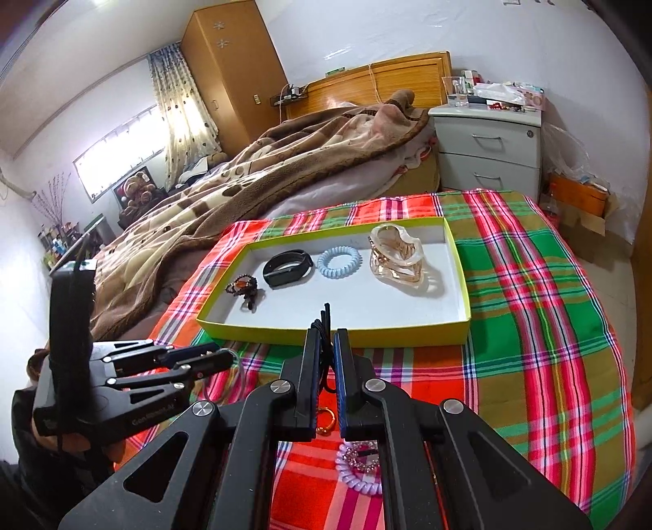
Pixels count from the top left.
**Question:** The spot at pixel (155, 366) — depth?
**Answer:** The camera depth at the spot at pixel (155, 366) is 17.4 centimetres.

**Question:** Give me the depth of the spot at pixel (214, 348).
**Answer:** The spot at pixel (214, 348) has a depth from the camera of 21.0 centimetres.

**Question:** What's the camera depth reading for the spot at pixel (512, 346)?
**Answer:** The z-distance from the camera to the spot at pixel (512, 346) is 15.7 centimetres.

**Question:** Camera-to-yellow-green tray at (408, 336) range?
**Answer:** The distance from the camera to the yellow-green tray at (408, 336) is 18.3 centimetres.

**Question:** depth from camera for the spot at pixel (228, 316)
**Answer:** The spot at pixel (228, 316) appears at a camera distance of 29.6 centimetres.

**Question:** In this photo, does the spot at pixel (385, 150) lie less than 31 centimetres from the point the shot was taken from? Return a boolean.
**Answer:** false

